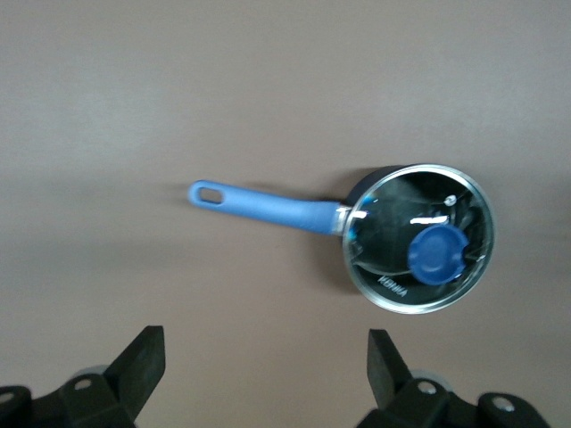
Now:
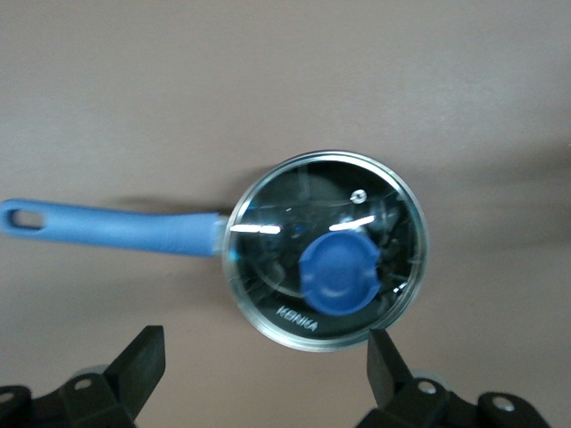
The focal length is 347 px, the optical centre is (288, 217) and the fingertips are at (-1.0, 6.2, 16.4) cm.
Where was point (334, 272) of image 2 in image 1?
[432, 254]
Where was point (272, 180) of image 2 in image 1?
[387, 182]
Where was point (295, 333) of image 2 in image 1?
[389, 298]
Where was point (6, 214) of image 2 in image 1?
[197, 191]
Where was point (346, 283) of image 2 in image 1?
[439, 262]
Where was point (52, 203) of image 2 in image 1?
[230, 185]
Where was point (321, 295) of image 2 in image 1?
[421, 269]
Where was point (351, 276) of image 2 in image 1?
[443, 258]
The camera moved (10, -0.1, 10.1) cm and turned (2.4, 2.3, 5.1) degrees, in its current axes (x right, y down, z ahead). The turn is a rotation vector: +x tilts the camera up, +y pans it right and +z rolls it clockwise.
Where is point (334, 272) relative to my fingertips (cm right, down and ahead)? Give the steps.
Same point in image 1: (432, 254)
Lens distortion: small
Without the rotation = (432, 254) rotated by (-2.4, -2.3, -5.1) degrees = (420, 256)
Shift in x = 420 - 334 = 86 px
Pixels from centre = 420 - 288 = 132 px
Depth = (focal length × move right - pixels from centre × move ahead) / shift = (347 × 10 - 132 × 10.1) / 86 = (3470 - 1333.2) / 86 = 2136.8 / 86 = 24.8 cm
Right of the camera = (x - centre x) × depth / focal length = (334 - 288) × 24.8 / 347 = 3.3 cm
Down from the camera = (y - centre y) × depth / focal length = (272 - 217) × 24.8 / 347 = 3.9 cm
Offset = (right, down, depth) - fingertips = (3.3, 3.9, 24.8) - (-1.0, 6.2, 16.4) = (4.3, -2.3, 8.4) cm
Is that point where the fingertips would close? no
